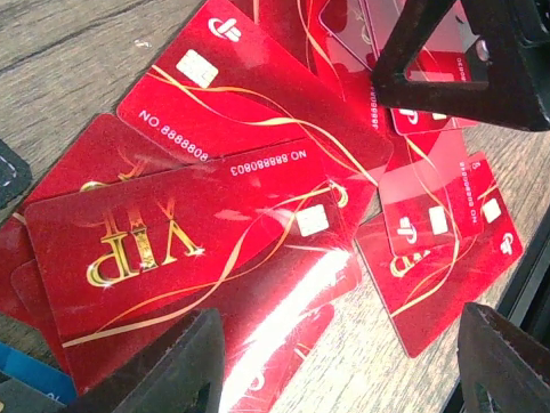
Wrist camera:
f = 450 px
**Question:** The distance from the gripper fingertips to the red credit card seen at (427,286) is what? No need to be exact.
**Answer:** 88 mm

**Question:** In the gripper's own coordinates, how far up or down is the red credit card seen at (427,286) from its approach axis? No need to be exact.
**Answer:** 43 mm down

